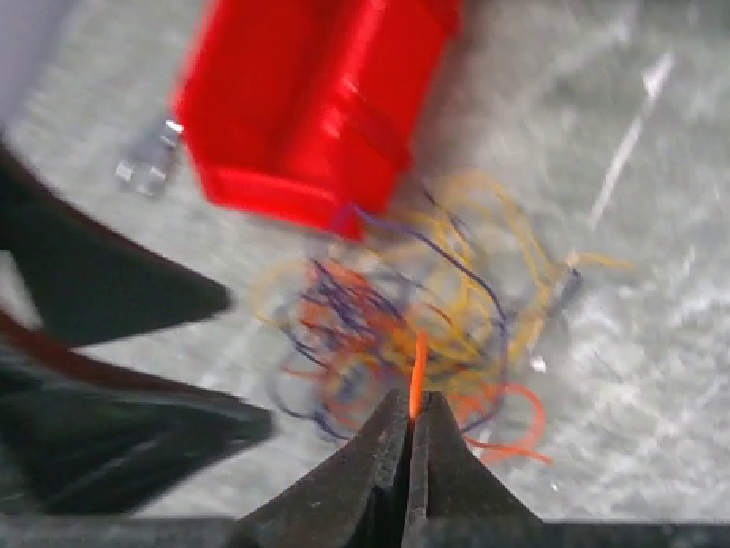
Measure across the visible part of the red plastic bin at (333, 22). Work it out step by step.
Actual span ≈ 13.1 cm
Edge pixels: (202, 29), (420, 107)
Span in the image = √((420 − 202)² + (107 − 29)²) = 232 px
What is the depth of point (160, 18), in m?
0.535
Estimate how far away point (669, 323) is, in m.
0.331
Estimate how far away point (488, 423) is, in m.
0.356
